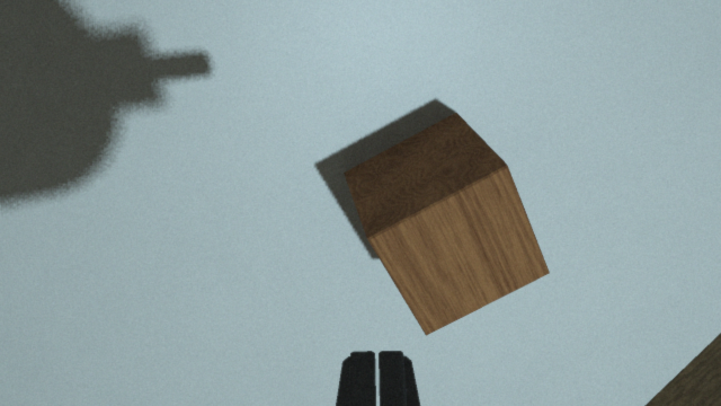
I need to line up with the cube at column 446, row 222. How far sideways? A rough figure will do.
right: 30 mm

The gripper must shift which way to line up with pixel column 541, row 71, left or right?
right

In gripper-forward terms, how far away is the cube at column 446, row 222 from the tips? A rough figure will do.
99 mm

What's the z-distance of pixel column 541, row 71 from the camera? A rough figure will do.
265 mm

